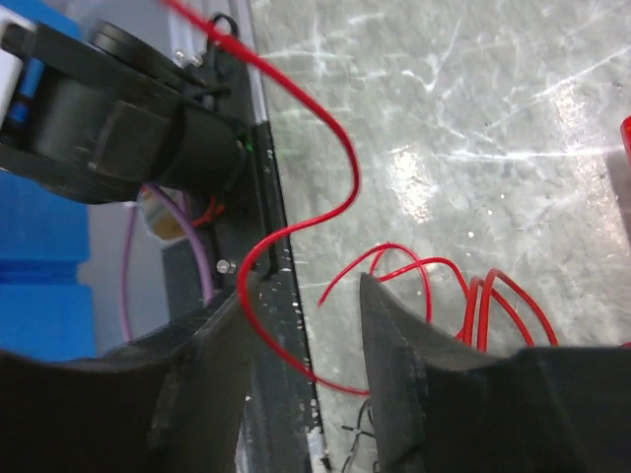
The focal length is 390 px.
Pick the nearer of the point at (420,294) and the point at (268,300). point at (420,294)
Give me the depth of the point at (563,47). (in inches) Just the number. 7.9
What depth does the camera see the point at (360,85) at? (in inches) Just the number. 10.2
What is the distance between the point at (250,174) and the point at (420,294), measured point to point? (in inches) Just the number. 5.8
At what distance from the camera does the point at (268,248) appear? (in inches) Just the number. 10.8
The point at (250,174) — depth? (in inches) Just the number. 11.2
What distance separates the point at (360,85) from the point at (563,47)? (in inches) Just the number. 4.6
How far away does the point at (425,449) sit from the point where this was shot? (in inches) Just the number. 2.5
